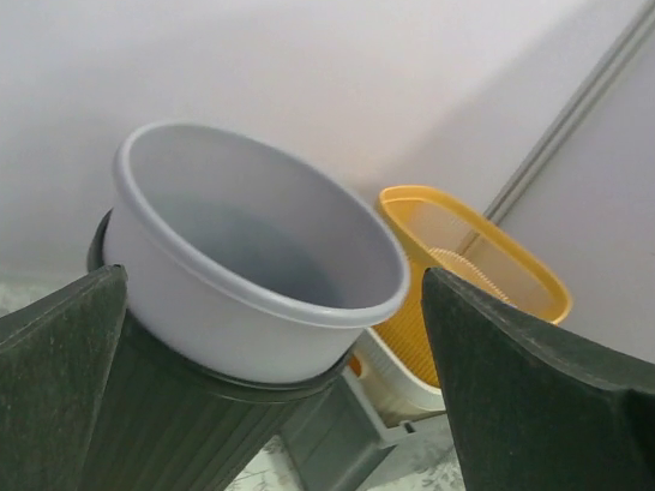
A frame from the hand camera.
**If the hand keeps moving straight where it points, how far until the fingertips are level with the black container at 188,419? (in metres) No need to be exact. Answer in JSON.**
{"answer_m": 0.04}

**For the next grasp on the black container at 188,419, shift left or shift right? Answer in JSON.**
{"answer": "left"}

